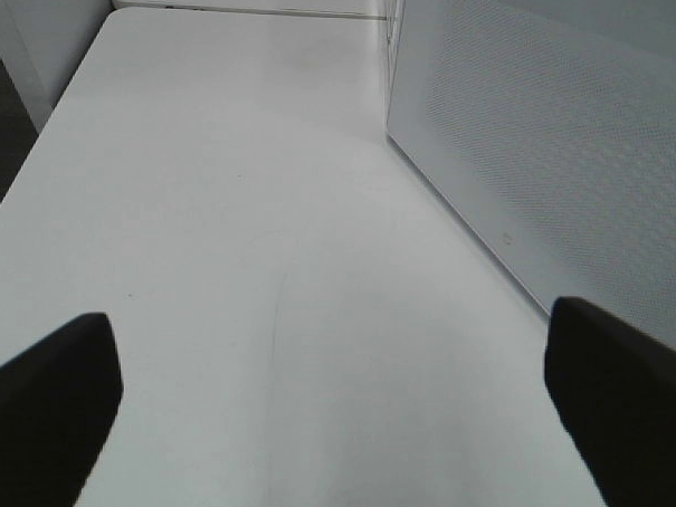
| pixel [657, 101] to pixel [368, 281] straight line (centimetres) | 23.7 |
| nearer the camera, pixel [65, 495] or pixel [412, 214] | pixel [65, 495] |
| farther from lens, pixel [55, 370] or pixel [368, 281] | pixel [368, 281] |
| viewer distance to pixel [657, 101] (centimetres) | 27.6 |
| estimated depth of pixel [638, 443] (centimetres) | 9.5 |
| pixel [527, 109] camera range (centimetres) | 35.9 |
